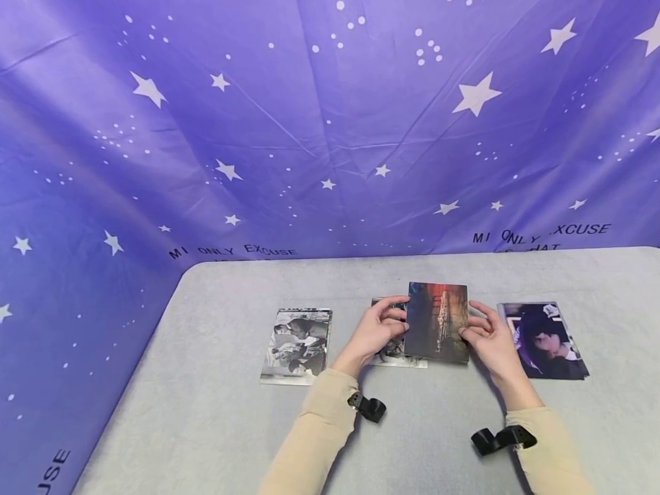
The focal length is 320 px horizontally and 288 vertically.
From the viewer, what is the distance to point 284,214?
54.2 centimetres

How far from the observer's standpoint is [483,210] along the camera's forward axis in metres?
0.557

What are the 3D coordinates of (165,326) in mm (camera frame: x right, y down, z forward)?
(-311, 168, 652)

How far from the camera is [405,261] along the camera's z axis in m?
0.656

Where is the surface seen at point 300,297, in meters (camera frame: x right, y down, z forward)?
(-0.057, 0.111, 0.650)

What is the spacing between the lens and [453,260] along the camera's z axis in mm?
637

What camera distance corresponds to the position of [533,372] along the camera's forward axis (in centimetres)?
46.2

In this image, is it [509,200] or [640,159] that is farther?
[509,200]

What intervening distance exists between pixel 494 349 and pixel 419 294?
157 mm

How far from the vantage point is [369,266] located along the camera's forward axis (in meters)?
0.666

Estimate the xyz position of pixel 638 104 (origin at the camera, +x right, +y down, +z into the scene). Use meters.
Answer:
(0.391, -0.201, 0.365)

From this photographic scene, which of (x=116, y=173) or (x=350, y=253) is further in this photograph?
(x=350, y=253)

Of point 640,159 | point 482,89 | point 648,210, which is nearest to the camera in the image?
point 482,89

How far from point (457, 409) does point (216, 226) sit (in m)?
0.538

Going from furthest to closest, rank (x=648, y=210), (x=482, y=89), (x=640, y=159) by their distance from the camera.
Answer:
(x=648, y=210) > (x=640, y=159) > (x=482, y=89)

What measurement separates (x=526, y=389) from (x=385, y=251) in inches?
13.69

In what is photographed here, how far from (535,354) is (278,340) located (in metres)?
0.430

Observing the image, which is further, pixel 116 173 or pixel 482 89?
pixel 116 173

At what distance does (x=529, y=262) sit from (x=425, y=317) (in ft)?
0.884

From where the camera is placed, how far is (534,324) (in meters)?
0.511

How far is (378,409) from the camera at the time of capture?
0.444 meters

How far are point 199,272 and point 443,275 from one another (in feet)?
1.733

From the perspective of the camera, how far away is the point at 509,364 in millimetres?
403
